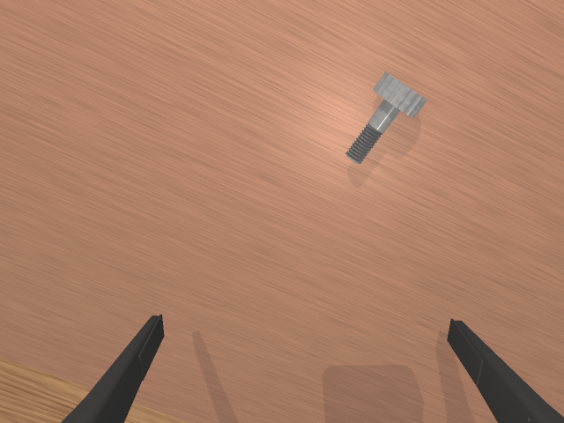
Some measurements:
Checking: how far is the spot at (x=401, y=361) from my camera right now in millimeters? Around 164 millimetres.
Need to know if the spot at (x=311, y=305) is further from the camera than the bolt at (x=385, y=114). Yes.
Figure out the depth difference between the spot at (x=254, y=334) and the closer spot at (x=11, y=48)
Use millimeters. Around 47 millimetres.
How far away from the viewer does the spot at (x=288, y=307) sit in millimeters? Around 154 millimetres.
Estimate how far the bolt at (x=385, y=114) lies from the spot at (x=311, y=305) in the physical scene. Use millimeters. Around 82 millimetres.
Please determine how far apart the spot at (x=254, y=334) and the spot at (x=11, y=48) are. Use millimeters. Around 134 millimetres.
